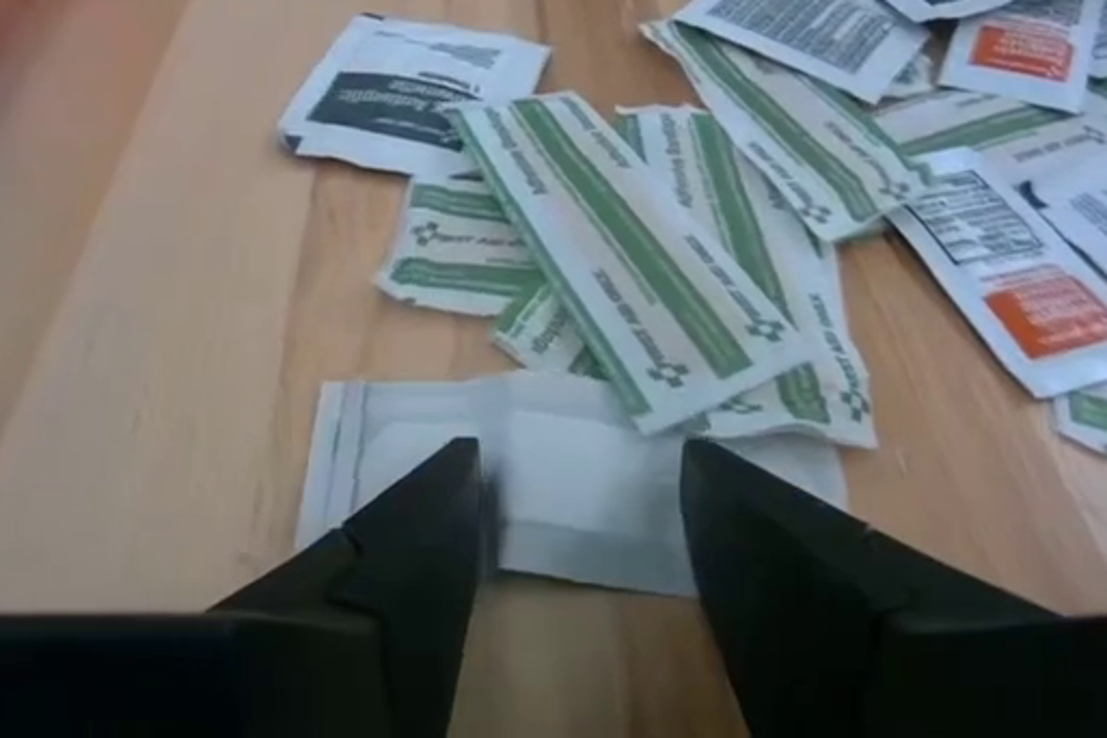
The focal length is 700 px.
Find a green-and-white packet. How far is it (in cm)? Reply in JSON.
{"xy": [460, 270], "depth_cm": 11.7}
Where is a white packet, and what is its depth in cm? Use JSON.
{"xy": [1049, 318], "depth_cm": 11.4}
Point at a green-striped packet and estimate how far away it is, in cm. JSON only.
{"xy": [685, 331], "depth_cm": 10.7}
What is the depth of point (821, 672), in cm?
6.6
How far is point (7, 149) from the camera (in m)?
0.128
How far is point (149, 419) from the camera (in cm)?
10.1
